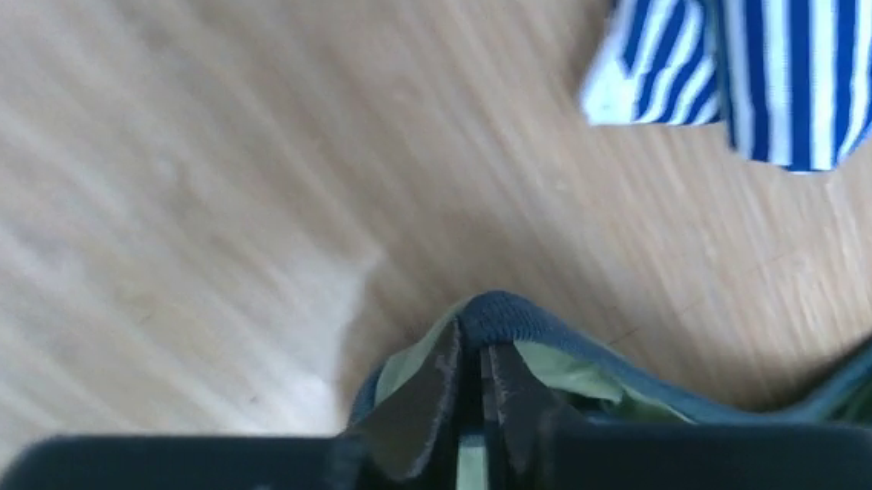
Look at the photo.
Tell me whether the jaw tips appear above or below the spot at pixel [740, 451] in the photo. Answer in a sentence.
The jaw tips appear above the spot at pixel [740, 451] in the photo.

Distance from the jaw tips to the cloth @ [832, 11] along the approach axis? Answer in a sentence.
Only counting the approach direction, the cloth @ [832, 11] is forward of the fingertip plane by 4.9 cm.

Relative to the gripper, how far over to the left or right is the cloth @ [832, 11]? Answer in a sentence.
The lateral move that lines the hand up with the cloth @ [832, 11] is 8.3 cm to the right.

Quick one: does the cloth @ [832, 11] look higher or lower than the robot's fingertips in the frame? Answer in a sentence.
In the frame, the cloth @ [832, 11] appears higher than the robot's fingertips.

